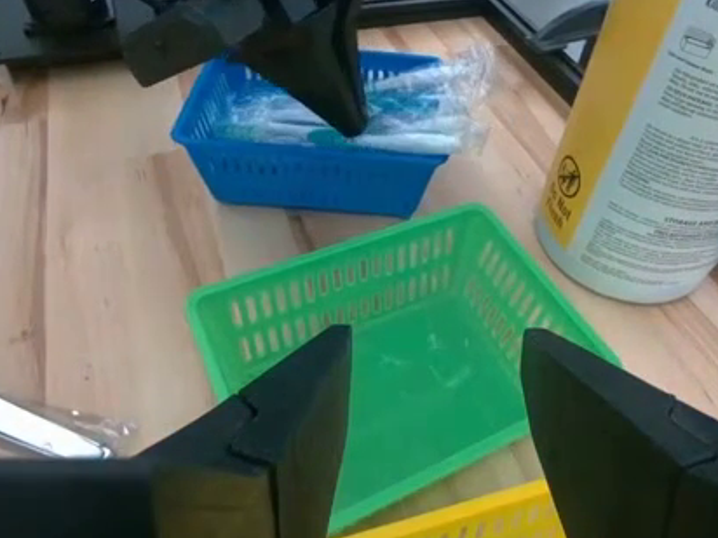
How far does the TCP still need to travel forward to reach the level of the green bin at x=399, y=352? 15.6 centimeters
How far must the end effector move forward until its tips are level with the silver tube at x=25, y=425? 10.5 centimeters
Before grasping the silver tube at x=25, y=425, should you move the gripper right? No
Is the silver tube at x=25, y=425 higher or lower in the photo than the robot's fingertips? Lower
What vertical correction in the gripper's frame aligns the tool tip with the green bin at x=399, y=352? 9.5 centimeters down
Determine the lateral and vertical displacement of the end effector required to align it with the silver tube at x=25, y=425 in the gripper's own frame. 17.1 centimeters to the left / 10.1 centimeters down
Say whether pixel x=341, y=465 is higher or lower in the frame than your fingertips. Lower
